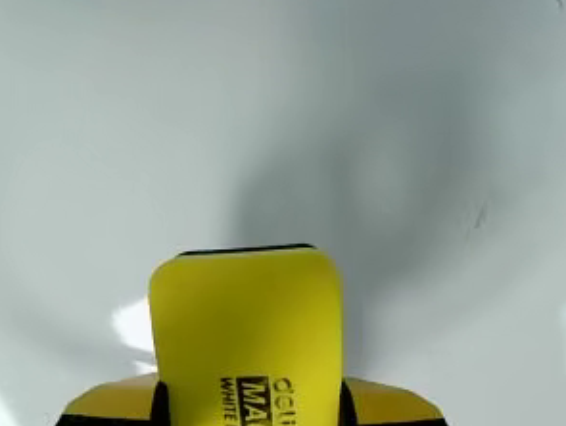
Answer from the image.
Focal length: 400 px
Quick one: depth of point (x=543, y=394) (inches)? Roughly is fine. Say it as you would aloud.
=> seven inches
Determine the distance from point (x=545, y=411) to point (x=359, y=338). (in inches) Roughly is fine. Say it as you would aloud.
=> five inches
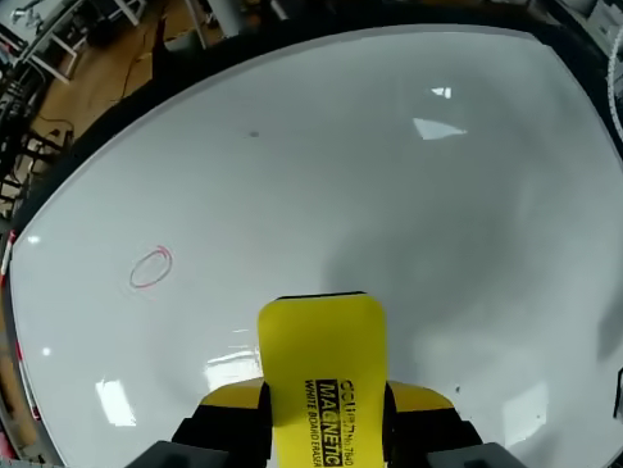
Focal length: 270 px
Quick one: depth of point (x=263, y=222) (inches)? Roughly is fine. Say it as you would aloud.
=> seven inches
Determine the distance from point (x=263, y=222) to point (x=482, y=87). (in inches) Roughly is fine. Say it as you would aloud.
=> nine inches
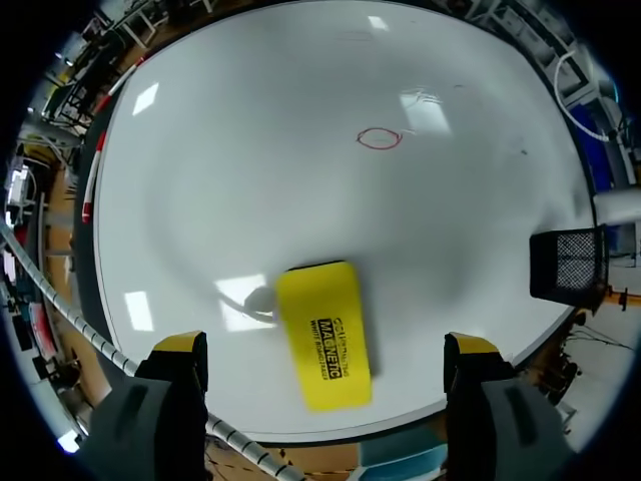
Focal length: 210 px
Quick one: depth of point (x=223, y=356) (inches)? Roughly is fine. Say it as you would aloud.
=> six inches
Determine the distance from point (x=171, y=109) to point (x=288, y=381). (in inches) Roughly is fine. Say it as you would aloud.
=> twelve inches
